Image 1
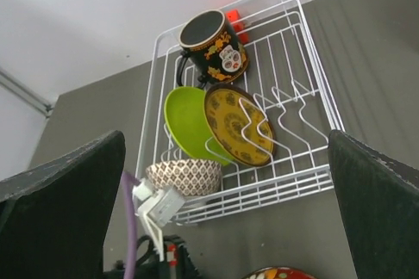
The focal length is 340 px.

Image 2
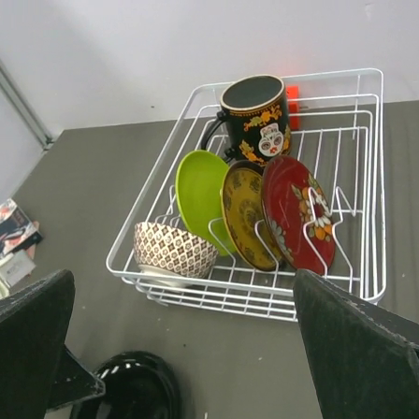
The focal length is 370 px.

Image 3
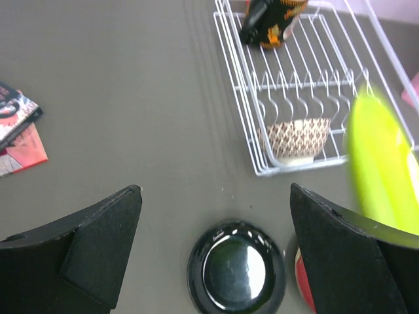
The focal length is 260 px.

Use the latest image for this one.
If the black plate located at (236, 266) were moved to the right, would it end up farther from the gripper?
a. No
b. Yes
b.
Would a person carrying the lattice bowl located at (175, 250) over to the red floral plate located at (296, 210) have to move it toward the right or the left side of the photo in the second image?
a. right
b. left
a.
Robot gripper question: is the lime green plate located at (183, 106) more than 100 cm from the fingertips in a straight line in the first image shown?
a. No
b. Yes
a.
